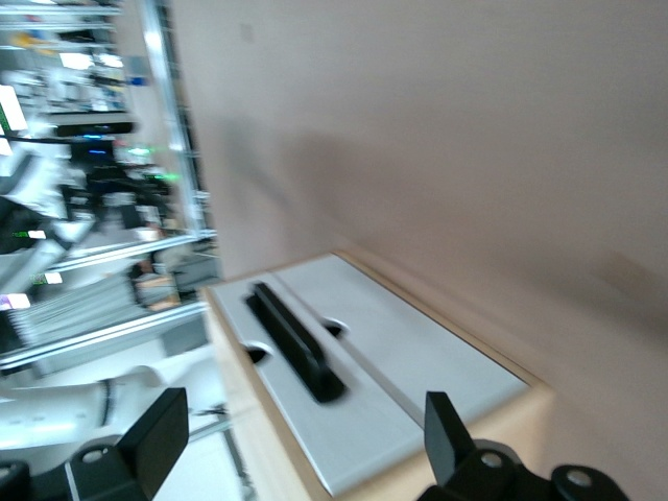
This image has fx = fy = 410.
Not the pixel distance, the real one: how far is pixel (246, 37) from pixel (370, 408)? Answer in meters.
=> 0.664 m
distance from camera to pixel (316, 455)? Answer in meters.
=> 0.269 m
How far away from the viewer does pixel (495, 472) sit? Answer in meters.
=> 0.100 m
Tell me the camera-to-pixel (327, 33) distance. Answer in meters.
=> 0.475 m
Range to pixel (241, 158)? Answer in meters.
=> 0.938 m
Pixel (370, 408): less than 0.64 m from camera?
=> yes
